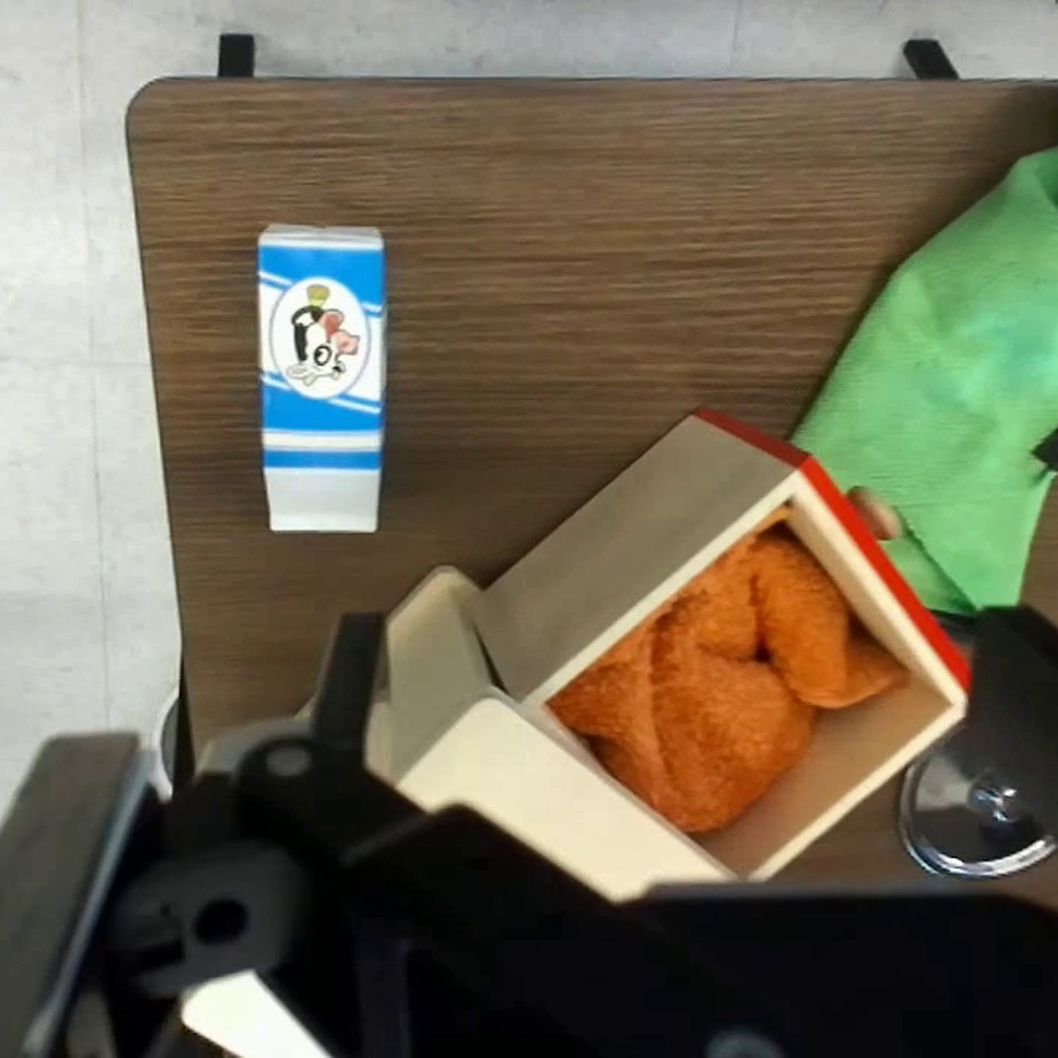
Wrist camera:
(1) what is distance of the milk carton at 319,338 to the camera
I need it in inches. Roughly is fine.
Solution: Maybe 13 in.
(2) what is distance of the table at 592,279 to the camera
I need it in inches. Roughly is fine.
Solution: Maybe 15 in.
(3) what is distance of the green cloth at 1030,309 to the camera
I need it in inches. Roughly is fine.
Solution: Maybe 15 in.
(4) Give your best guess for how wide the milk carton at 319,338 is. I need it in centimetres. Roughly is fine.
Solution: That'd be about 4 cm.
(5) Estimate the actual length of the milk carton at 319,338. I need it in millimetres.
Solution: It measures roughly 99 mm.
